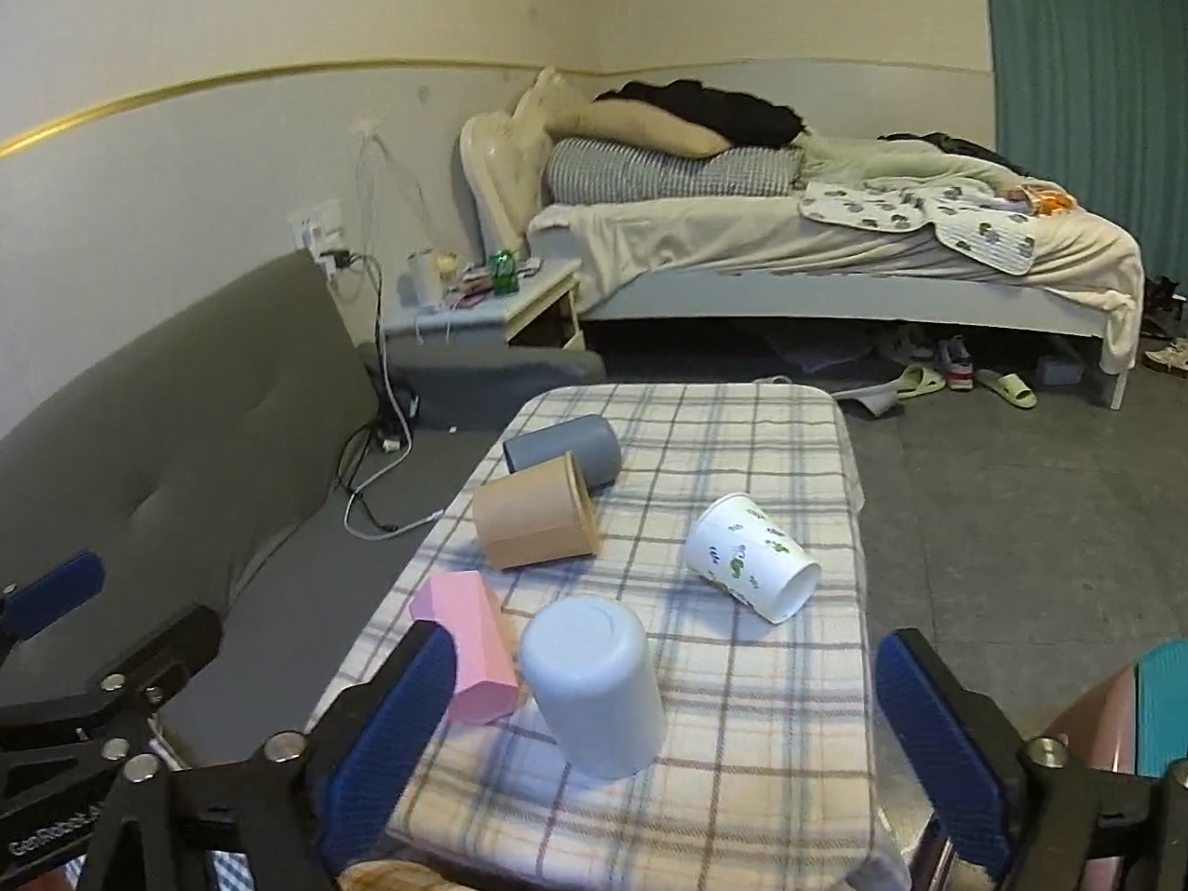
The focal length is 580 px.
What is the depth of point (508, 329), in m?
1.304
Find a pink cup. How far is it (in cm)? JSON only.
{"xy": [474, 655], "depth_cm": 34.0}
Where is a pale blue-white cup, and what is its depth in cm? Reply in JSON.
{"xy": [595, 698], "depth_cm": 27.0}
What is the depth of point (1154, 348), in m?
1.829
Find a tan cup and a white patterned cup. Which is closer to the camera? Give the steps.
Tan cup: pixel (534, 512), depth ≈ 44.2 cm
White patterned cup: pixel (751, 558), depth ≈ 38.9 cm
Comparison: 38.9 < 44.2
Closer to the camera: white patterned cup
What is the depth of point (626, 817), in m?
0.291
